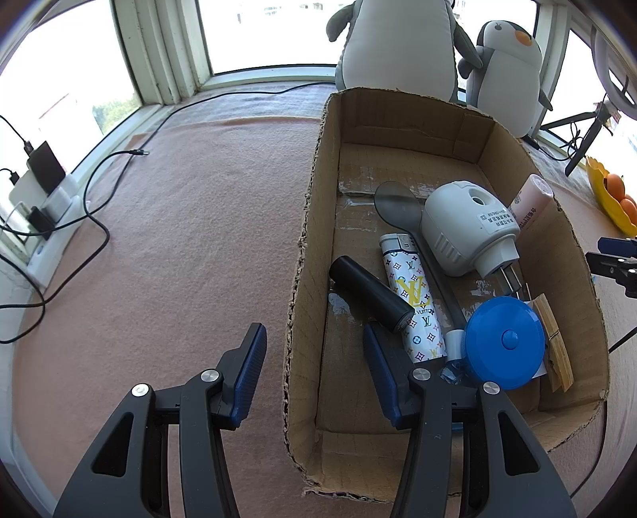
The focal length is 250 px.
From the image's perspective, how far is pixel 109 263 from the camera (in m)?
0.17

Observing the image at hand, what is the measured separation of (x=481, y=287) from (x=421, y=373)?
101mm

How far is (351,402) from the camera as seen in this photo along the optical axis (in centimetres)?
11.1

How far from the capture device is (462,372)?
97 mm

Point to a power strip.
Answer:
[47, 255]

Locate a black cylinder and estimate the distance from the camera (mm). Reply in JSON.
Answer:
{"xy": [370, 293], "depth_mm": 123}

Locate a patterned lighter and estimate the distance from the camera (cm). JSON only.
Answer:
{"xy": [414, 299], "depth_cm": 12.5}

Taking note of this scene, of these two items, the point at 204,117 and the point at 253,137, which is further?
the point at 204,117

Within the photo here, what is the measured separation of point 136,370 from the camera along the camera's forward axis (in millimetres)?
122

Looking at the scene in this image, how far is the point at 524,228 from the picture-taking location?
0.14 metres

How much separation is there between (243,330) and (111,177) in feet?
1.01

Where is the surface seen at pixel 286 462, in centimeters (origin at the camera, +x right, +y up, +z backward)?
(-1.5, -10.3, -9.9)

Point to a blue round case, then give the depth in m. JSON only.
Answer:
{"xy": [503, 342], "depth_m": 0.088}

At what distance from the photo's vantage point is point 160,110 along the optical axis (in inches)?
13.64

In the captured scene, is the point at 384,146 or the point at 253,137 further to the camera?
the point at 253,137

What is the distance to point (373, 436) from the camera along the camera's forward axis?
0.329ft

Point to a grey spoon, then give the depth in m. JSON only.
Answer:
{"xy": [396, 203], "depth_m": 0.177}

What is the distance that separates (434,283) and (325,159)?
0.330 ft

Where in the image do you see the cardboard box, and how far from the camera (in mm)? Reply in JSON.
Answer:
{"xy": [398, 107], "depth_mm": 185}

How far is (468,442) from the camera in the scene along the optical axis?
54 mm

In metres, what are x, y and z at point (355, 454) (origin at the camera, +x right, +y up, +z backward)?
(0.020, -0.090, -0.091)

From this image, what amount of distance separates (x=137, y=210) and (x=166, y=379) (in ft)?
0.57

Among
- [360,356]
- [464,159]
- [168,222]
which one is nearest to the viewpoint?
[360,356]
